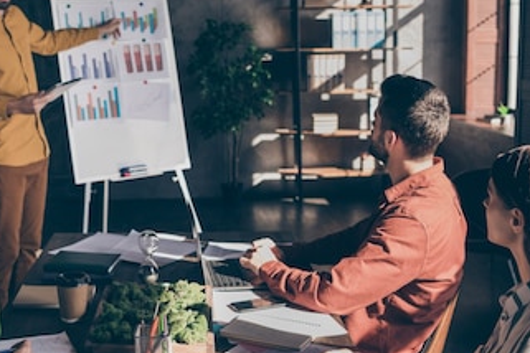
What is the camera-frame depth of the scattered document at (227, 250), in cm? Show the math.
Edge pixels: (204, 246), (251, 248)
True span across the view ≈ 15.5 cm
Apparent span = sqrt((251 - 204)^2 + (248 - 246)^2) = 47 px
Focal length ≈ 800 px
Depth = focal length * true span / apparent span = 800 * 15.5 / 47 = 263.8 cm
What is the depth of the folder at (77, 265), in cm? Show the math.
Edge pixels: (45, 262), (115, 267)
True span across the view ≈ 20.7 cm
Apparent span = sqrt((115 - 45)^2 + (267 - 262)^2) = 70 px
Depth = focal length * true span / apparent span = 800 * 20.7 / 70 = 236.6 cm
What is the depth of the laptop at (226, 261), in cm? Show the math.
Edge pixels: (198, 246), (251, 246)
True span across the view ≈ 15.7 cm
Apparent span = 251 - 198 = 53 px
Depth = focal length * true span / apparent span = 800 * 15.7 / 53 = 237.0 cm
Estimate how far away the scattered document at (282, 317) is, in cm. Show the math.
Edge pixels: (214, 320), (349, 338)
True span across the view ≈ 33.1 cm
Apparent span = sqrt((349 - 214)^2 + (338 - 320)^2) = 136 px
Depth = focal length * true span / apparent span = 800 * 33.1 / 136 = 194.7 cm
